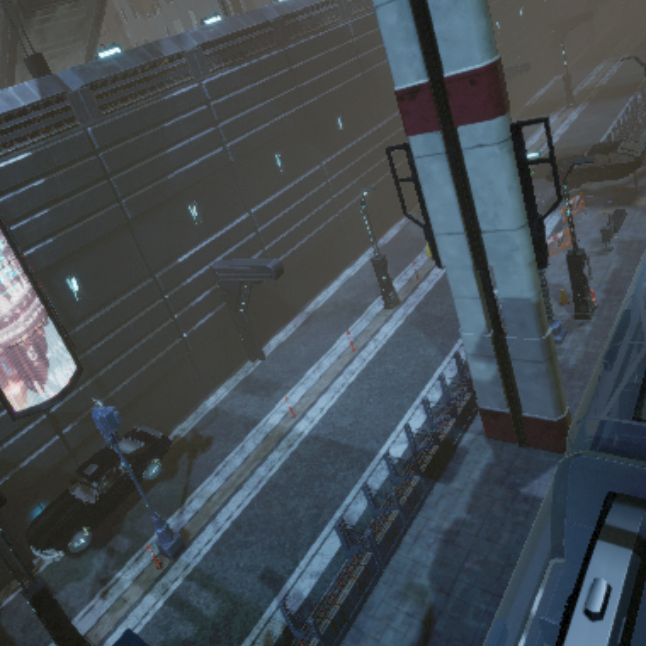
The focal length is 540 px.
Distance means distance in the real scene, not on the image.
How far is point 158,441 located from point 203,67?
15522mm

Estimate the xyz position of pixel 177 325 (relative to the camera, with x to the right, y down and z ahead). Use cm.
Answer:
(-603, 6, 2168)

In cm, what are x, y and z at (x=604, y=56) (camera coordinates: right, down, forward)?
(2696, -2630, 5601)

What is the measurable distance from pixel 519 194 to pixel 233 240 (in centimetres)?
1387

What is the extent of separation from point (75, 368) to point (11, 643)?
26.1 feet

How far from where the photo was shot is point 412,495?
49.8 feet

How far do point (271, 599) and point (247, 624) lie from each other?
0.81m

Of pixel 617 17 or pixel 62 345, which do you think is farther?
pixel 617 17

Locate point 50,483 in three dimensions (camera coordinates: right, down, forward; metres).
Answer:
(-9.41, 5.48, 17.97)

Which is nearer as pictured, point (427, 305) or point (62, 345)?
point (62, 345)

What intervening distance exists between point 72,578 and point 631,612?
1537cm

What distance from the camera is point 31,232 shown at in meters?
16.5

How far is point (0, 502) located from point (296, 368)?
12.5 meters

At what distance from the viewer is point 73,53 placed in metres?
24.9

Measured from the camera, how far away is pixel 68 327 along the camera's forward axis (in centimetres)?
1822

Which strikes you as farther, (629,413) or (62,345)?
(62,345)

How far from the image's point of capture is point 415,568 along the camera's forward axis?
46.2 feet

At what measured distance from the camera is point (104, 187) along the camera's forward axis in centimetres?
1841

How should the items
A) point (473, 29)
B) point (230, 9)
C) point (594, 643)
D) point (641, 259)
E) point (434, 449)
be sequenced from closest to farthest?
point (594, 643), point (473, 29), point (434, 449), point (641, 259), point (230, 9)

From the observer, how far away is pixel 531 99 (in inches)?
1995

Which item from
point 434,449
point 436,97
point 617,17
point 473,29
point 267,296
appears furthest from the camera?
point 617,17

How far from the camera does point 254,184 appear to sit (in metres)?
24.6

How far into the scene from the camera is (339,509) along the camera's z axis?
16202 mm
